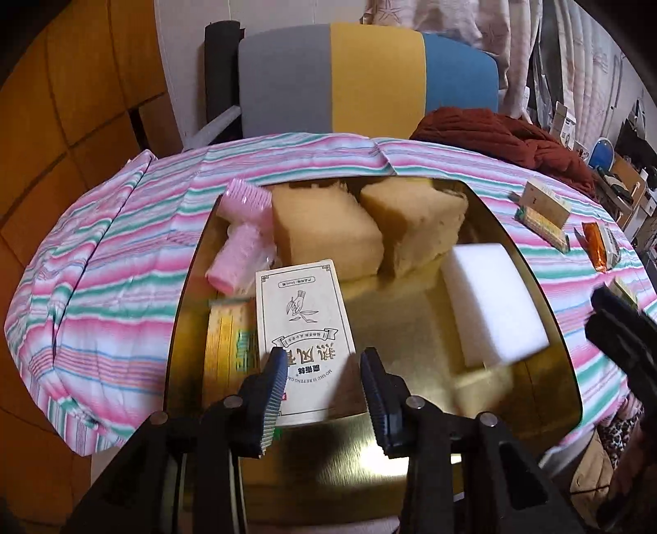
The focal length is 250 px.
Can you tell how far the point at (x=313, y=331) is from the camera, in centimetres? 13.1 centimetres
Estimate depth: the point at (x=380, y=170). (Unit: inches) 13.7 inches
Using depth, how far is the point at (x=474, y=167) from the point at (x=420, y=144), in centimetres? 12.0 centimetres
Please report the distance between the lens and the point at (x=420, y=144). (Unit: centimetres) 43.2 centimetres
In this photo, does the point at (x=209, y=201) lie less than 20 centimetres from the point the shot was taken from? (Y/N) N
